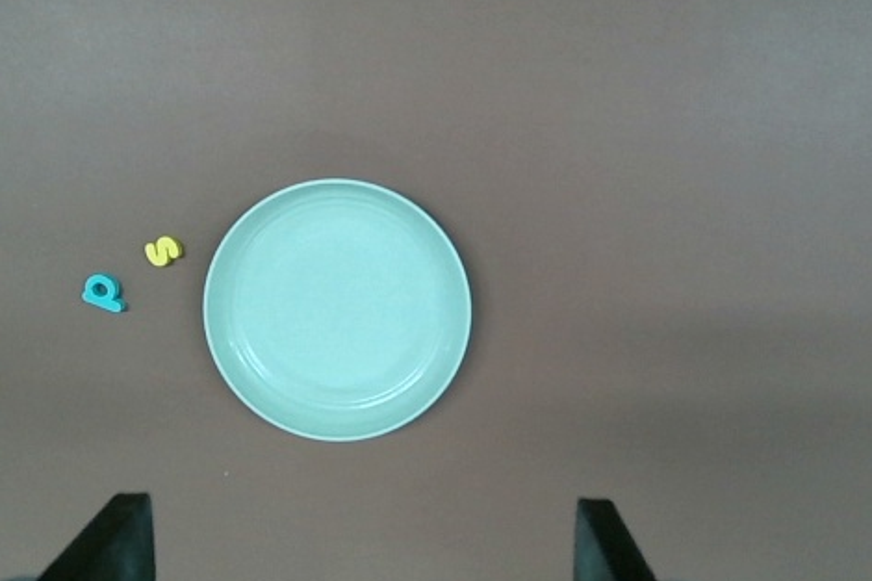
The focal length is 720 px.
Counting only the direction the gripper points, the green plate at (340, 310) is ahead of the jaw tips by 15.3 inches.
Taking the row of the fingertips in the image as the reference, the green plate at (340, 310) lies above it.
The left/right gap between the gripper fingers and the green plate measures 1.8 inches to the left.
